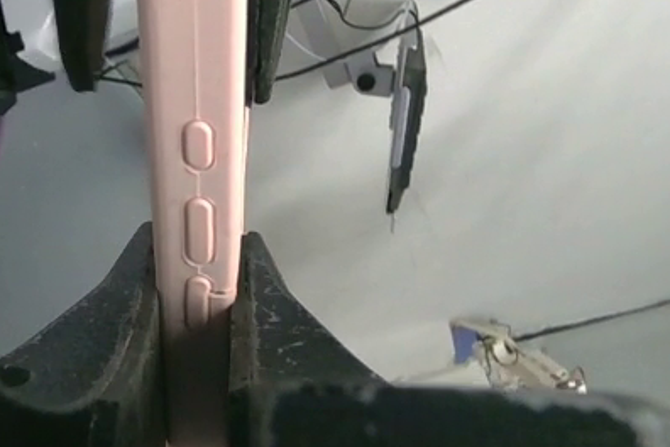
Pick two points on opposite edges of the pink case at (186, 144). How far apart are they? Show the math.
Physical size ~ 1.2 cm
Edges: (150, 143), (245, 146)
Size in the image = sqrt((245 - 150)**2 + (146 - 143)**2) = 95 px
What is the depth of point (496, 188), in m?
1.641
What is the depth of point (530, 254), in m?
1.952
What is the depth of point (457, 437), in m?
0.032
